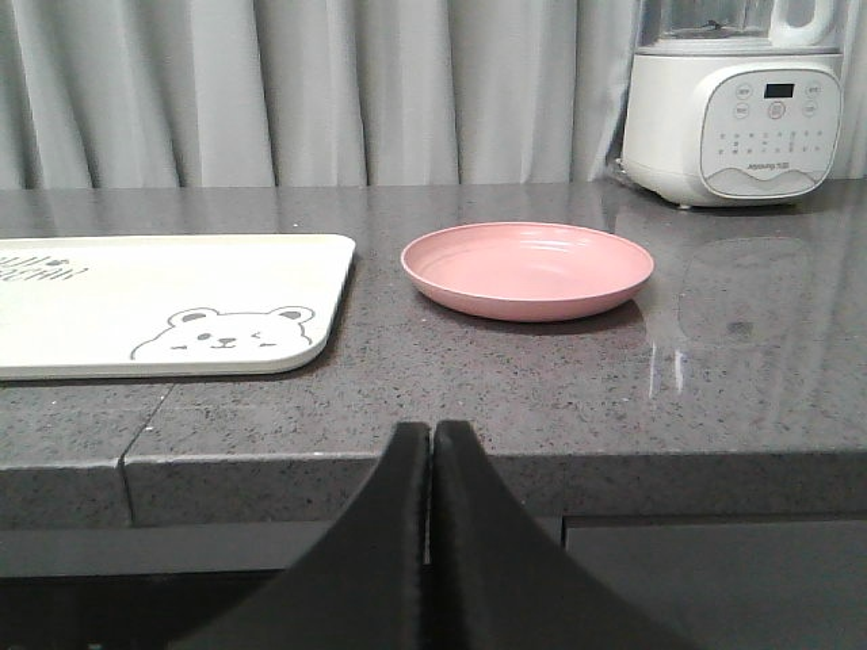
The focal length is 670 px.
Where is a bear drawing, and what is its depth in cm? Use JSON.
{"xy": [199, 335], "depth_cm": 45.7}
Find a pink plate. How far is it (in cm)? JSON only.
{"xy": [504, 271], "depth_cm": 55.8}
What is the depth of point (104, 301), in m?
0.52
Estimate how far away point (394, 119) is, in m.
0.92
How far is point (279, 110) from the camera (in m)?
0.91
